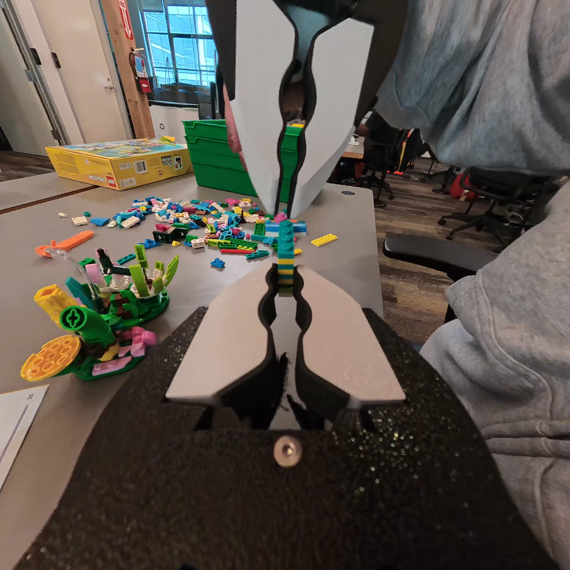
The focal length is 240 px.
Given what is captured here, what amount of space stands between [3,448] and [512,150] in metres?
0.447

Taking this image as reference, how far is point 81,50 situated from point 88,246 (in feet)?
17.000

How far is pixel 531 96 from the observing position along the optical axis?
0.195 meters

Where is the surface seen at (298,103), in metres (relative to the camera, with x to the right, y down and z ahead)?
(0.009, -0.124, 0.164)

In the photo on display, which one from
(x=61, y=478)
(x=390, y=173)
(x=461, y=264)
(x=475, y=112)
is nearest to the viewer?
(x=61, y=478)

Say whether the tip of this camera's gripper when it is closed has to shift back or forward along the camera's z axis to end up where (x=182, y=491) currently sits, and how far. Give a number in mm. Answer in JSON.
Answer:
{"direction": "back", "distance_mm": 100}

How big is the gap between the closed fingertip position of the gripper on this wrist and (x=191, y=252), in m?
0.228

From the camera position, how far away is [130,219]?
1.235 ft

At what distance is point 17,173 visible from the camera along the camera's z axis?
280.9cm

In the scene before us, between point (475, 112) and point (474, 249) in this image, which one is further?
point (474, 249)

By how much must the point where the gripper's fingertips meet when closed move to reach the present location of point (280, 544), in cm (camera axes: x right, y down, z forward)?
(-0.1, 5.1, -10.5)

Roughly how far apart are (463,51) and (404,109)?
0.177 feet

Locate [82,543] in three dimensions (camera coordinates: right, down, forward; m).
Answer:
(-0.032, 0.041, 0.038)

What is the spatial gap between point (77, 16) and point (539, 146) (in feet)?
18.264

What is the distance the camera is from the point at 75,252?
1.005ft

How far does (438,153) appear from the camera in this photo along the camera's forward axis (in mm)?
282

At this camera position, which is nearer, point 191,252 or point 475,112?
point 475,112

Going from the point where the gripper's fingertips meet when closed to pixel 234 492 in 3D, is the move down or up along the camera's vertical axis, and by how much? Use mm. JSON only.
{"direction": "down", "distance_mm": 47}

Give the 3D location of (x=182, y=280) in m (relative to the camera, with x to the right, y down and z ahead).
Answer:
(-0.118, -0.005, 0.274)

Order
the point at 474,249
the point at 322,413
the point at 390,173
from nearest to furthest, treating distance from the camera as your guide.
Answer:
the point at 322,413, the point at 474,249, the point at 390,173

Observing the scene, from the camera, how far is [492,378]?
14.5cm

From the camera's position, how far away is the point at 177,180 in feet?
1.964

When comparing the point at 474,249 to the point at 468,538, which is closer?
the point at 468,538

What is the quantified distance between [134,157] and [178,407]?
615 millimetres

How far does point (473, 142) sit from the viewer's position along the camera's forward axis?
24.1cm

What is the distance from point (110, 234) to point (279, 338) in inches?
12.16

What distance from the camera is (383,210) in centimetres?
268.9
